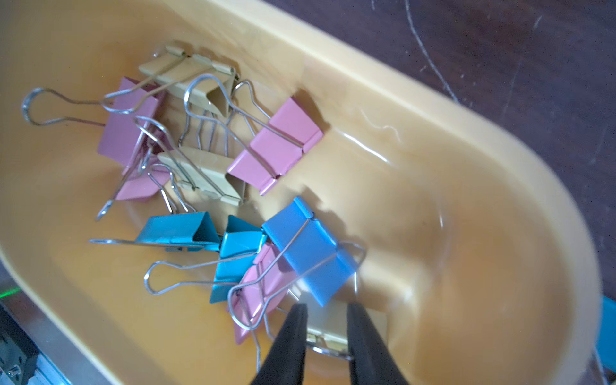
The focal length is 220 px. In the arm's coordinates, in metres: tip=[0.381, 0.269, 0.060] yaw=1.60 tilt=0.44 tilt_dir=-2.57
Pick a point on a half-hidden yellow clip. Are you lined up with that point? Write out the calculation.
Half-hidden yellow clip: pixel (328, 325)
Spot straight below the gripper: (329, 289)
Gap right in the image: about 0.000 m
Gap up in the image: about -0.017 m
Image right, in the arm's axes = (cos(yaw), sin(yaw)) = (cos(1.60), sin(1.60)) = (-0.029, 1.000)
Image up, in the arm's axes = (-sin(yaw), cos(yaw)) = (-1.000, -0.029)
Move = gap right * image right + gap up * image up = 0.000 * (-0.029, 1.000) + (-0.017) * (-1.000, -0.029) = (0.017, 0.000) m
Target = tip + move = (0.381, 0.269) + (0.017, 0.000) = (0.398, 0.269) m
Distance to move = sqrt(0.017^2 + 0.000^2) = 0.017 m
Lined up (within 0.02 m)? 0.017 < 0.02, so yes
